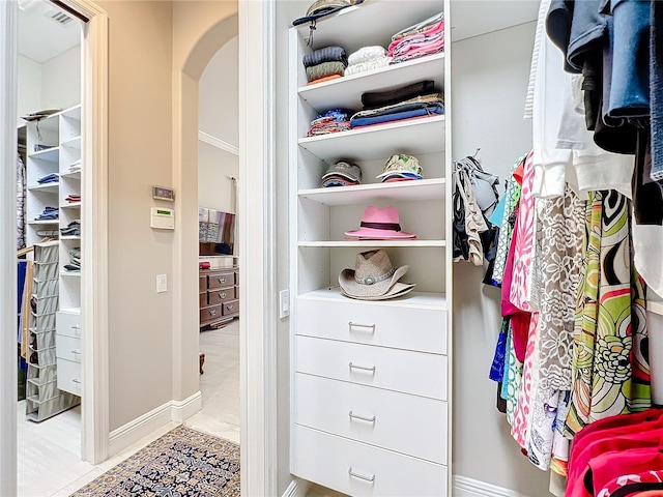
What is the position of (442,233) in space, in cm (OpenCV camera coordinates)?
(54, -7, 151)

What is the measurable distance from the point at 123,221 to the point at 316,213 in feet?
3.99

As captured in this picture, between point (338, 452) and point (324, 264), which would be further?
point (324, 264)

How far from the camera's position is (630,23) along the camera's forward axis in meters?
0.38

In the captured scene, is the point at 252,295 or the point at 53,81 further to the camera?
the point at 53,81

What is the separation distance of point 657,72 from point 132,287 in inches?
90.8

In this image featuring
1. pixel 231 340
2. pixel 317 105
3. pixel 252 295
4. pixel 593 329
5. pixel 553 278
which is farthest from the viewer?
pixel 231 340

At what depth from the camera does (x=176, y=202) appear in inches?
86.8

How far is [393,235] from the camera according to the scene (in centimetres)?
134

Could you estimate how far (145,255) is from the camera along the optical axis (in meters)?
2.02

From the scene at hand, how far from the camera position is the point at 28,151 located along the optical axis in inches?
96.3

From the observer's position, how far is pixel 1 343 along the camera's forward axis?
72 centimetres

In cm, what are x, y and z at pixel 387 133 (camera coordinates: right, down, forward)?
(24, -48, 130)

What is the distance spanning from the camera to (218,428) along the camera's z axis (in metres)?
2.09

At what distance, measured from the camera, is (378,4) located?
1251 millimetres

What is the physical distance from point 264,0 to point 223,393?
8.69 ft

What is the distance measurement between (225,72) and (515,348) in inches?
157

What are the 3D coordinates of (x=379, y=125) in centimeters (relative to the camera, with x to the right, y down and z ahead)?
(20, -52, 131)

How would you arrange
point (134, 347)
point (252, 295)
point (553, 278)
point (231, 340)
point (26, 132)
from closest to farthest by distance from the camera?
point (553, 278) < point (252, 295) < point (134, 347) < point (26, 132) < point (231, 340)

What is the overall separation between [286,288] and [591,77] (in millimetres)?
1188

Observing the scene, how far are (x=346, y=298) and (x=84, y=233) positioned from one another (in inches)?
60.3

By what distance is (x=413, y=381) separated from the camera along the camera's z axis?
122 cm

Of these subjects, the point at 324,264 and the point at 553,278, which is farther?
the point at 324,264
